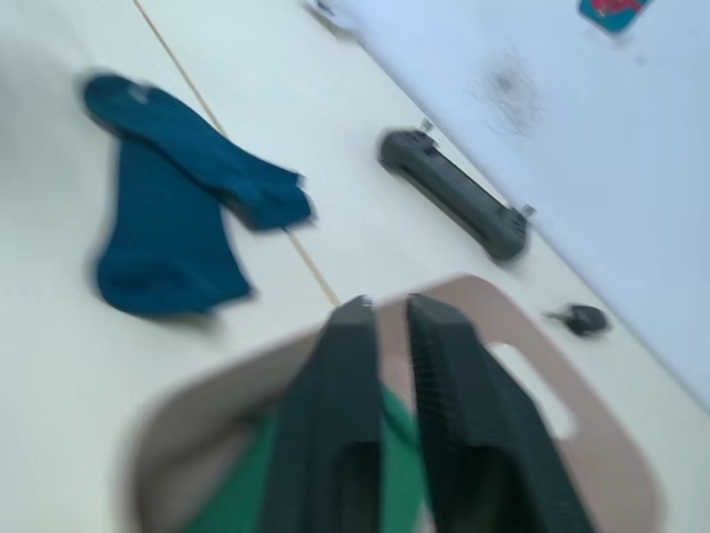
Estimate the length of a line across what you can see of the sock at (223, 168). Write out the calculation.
Actual size ≈ 22.6 cm
Edges: (88, 84), (304, 219)
Size in pixels = √((304 − 88)² + (219 − 84)²) = 255 px
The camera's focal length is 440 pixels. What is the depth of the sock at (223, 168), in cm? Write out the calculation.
Depth = focal length × actual size / size in pixels = 440 × 22.6 / 255 = 39.0 cm
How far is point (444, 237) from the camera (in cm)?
52.1
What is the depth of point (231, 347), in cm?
29.2
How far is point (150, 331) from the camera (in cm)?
27.0
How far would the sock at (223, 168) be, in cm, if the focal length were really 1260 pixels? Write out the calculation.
Depth = focal length × actual size / size in pixels = 1260 × 22.6 / 255 = 111.7 cm
